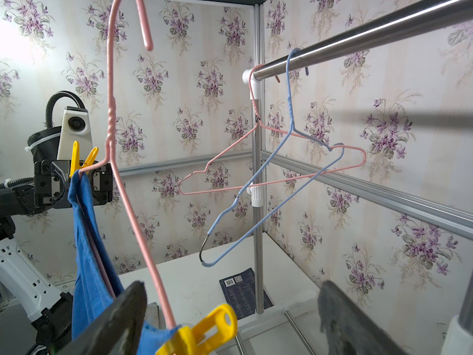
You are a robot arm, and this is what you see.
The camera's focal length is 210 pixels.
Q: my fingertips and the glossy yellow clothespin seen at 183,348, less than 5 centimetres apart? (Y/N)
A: Y
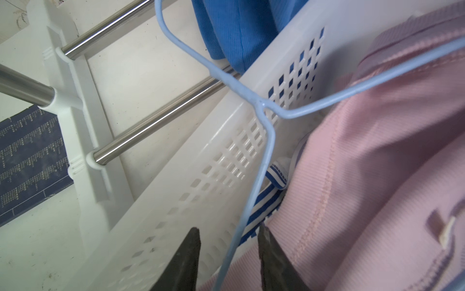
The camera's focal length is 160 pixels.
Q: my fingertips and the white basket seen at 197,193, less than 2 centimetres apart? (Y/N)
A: N
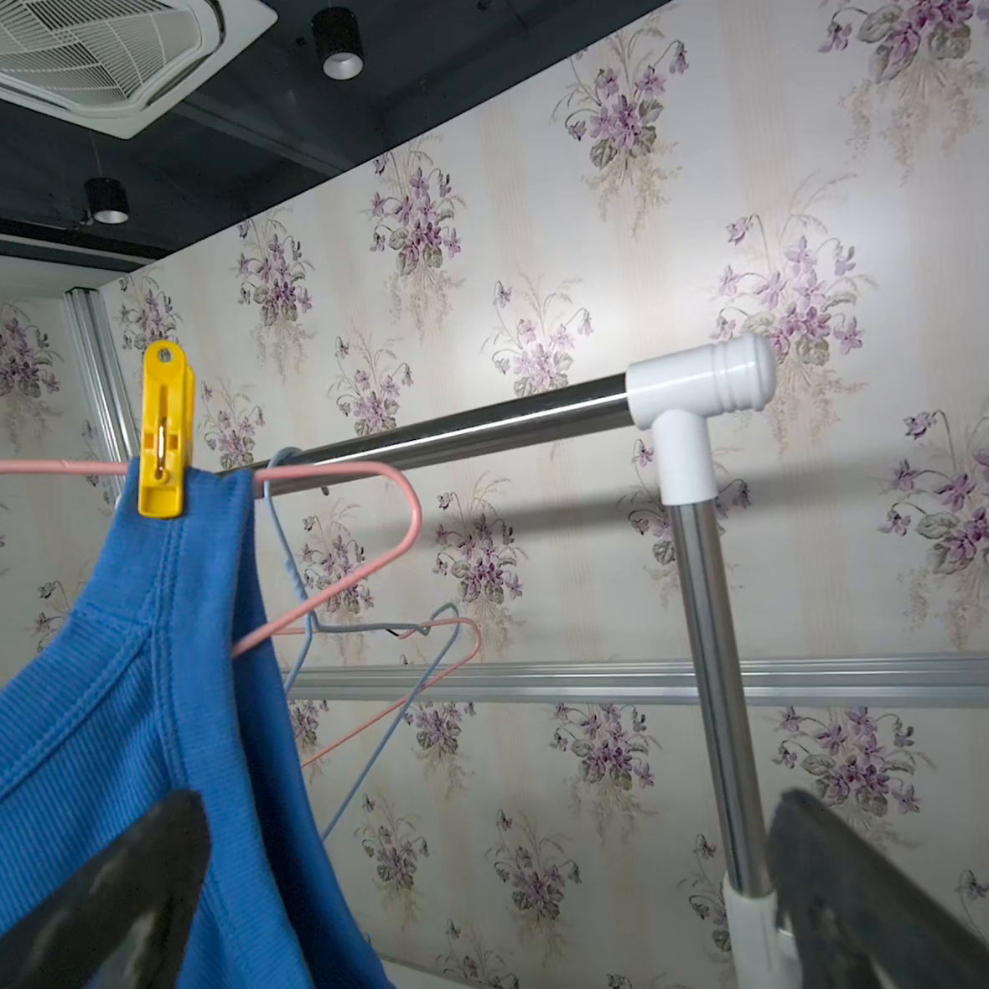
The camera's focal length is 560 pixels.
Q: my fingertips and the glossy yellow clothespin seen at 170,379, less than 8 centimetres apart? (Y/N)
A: N
